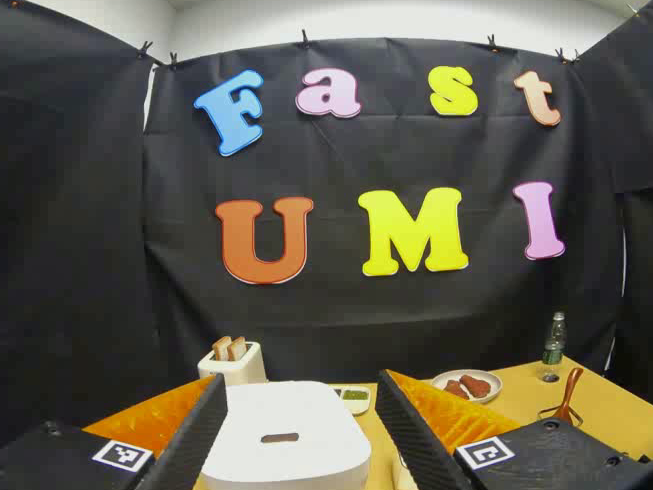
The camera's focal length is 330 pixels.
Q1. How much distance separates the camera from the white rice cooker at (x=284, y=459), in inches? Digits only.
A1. 11.3

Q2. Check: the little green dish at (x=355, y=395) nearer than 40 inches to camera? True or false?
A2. True.

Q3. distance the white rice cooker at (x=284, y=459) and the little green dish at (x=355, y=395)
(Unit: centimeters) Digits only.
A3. 48.9

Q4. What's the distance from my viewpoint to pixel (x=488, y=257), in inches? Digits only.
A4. 34.6

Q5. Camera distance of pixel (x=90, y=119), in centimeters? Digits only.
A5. 68.4

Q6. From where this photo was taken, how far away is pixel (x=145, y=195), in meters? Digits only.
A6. 0.895

